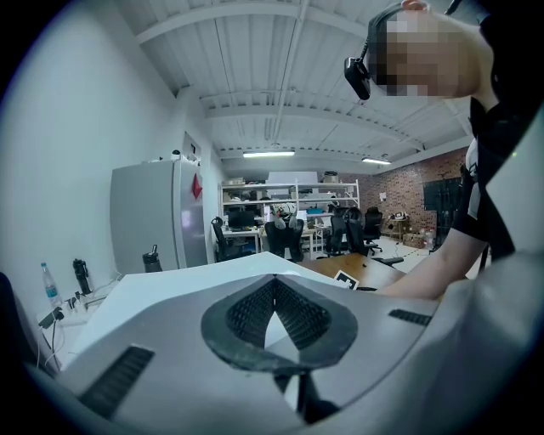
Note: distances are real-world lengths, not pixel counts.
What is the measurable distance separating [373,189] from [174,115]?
588.5 centimetres

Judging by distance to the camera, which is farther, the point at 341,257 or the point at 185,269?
the point at 341,257

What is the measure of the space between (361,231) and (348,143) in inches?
116.94

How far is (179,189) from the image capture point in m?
0.61

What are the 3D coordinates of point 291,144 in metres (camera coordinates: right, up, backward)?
(0.517, 1.811, -3.185)

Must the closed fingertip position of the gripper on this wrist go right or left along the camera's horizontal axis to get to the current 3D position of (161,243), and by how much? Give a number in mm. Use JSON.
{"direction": "left", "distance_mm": 639}

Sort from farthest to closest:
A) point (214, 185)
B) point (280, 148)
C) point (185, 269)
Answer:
point (280, 148)
point (214, 185)
point (185, 269)

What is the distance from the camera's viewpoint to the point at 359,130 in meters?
2.26

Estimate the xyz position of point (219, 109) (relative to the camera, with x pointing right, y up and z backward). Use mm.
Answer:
(-865, 1693, -1678)

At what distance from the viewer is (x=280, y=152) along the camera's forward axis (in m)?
2.69

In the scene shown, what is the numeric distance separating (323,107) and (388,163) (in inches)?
114.84

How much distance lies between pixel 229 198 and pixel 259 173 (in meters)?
1.40

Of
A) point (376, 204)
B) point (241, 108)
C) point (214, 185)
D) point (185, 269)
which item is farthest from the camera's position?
point (376, 204)

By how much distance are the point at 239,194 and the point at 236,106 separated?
93.89 inches

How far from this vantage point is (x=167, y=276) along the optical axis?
0.25 m

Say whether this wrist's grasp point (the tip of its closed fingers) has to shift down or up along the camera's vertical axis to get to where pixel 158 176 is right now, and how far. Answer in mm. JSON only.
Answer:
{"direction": "up", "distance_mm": 261}

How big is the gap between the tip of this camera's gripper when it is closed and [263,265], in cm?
24.8

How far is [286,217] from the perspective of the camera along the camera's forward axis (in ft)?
4.94

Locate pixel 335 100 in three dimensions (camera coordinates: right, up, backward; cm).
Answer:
(101.8, 181.9, -156.5)

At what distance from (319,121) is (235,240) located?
3.11 meters

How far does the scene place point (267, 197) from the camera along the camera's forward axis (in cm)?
345.4

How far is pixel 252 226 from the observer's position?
9.766 ft

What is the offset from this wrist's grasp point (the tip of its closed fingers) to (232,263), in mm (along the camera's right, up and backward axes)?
(-127, -100, -247)

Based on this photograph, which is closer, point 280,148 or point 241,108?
point 241,108

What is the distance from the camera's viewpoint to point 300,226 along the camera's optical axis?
165.4 cm

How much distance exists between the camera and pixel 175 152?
2.489 ft

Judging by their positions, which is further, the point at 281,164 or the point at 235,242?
the point at 281,164
